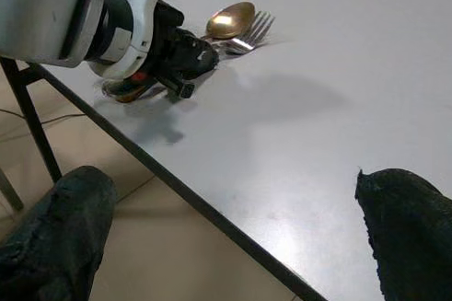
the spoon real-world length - 5.4 cm
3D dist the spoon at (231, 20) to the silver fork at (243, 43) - 3.0 cm
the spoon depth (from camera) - 38.1 cm
